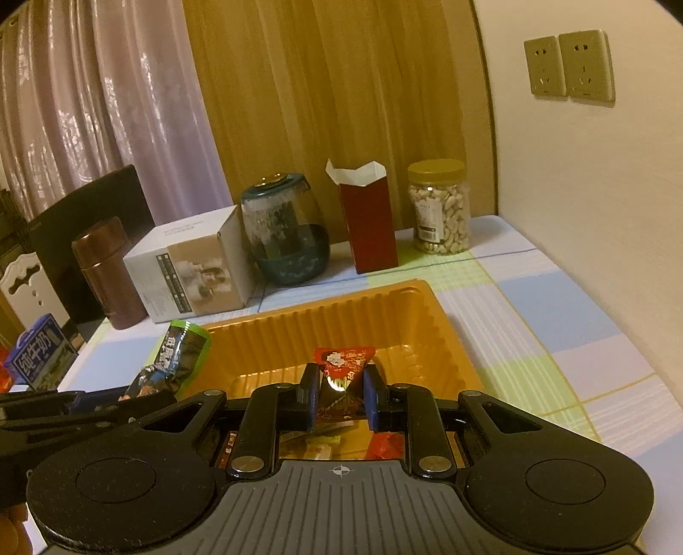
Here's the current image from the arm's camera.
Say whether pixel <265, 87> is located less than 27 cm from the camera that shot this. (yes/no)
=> no
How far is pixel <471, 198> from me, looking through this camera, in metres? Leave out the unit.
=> 0.57
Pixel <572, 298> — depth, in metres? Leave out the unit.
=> 0.34
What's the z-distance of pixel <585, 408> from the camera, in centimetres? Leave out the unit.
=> 22
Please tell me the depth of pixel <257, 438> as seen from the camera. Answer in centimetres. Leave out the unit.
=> 7
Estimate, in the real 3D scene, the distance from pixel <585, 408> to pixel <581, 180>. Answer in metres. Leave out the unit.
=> 0.28
